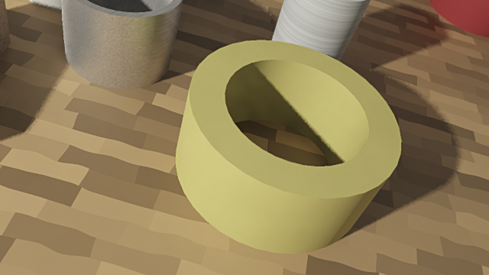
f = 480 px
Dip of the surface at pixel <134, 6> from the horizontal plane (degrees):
88
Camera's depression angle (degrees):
45
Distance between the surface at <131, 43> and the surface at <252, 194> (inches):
4.5
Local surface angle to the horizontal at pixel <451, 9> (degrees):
74
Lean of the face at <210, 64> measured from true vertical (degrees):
90
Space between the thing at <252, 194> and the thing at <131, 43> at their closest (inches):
1.4
